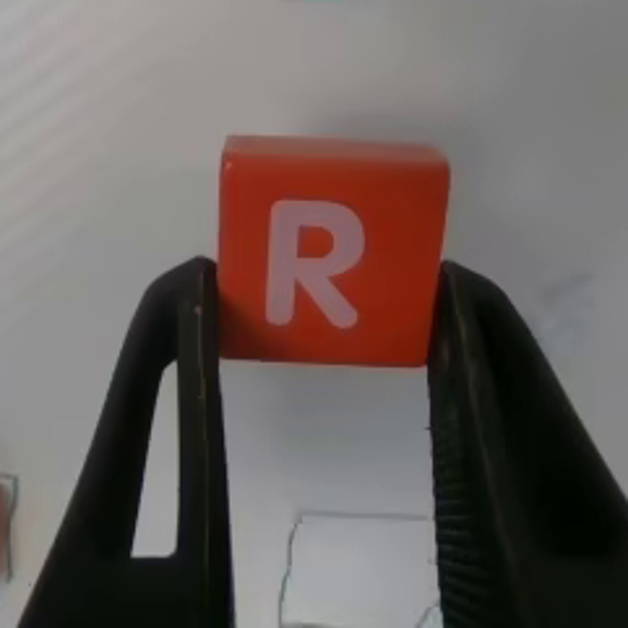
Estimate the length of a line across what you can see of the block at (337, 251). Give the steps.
True size ≈ 2.9 cm
Edge pixels: (220, 246), (438, 256)
Size in pixels = √((438 - 220)² + (256 - 246)²) = 218 px
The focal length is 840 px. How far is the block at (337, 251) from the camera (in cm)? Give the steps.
Distance = focal length × true size / size in pixels = 840 × 2.9 / 218 = 11.2 cm
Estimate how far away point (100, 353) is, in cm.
18.9
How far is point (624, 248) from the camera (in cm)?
17.5
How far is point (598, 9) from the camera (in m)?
0.15
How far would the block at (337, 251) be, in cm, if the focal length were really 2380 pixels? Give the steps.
Distance = focal length × true size / size in pixels = 2380 × 2.9 / 218 = 31.7 cm
